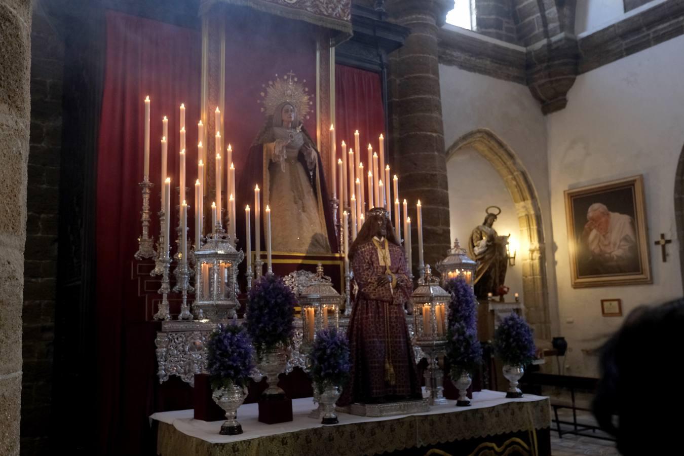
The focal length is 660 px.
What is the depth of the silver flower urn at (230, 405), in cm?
414.1
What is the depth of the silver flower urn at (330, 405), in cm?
444.5
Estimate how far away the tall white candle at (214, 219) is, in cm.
603.3
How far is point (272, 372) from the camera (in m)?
4.820
